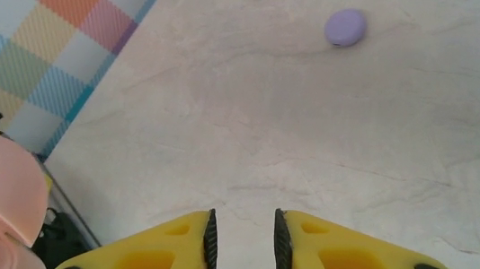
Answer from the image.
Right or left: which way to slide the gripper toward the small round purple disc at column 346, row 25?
Right.
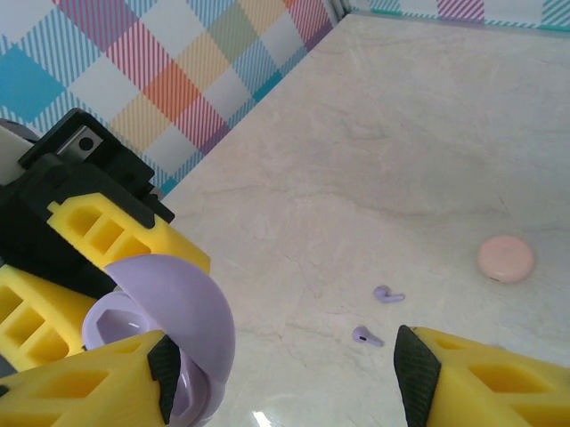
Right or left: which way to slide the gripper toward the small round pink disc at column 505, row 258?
Right.
